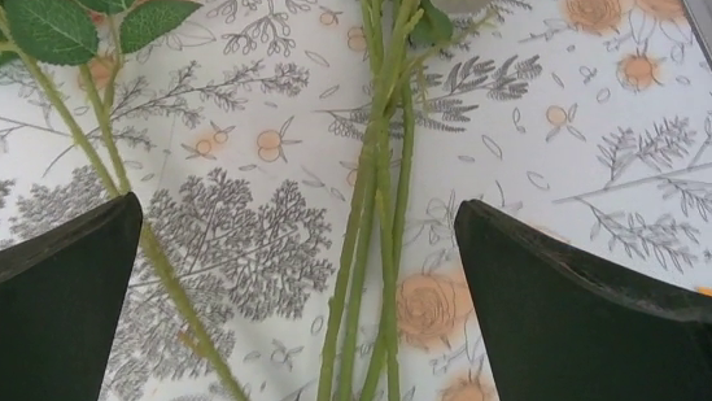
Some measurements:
Does aligning the hand with the stalks at 332,341 involve moving right? Yes
So how far away from us is the stalks at 332,341 in this picture? 0.20m
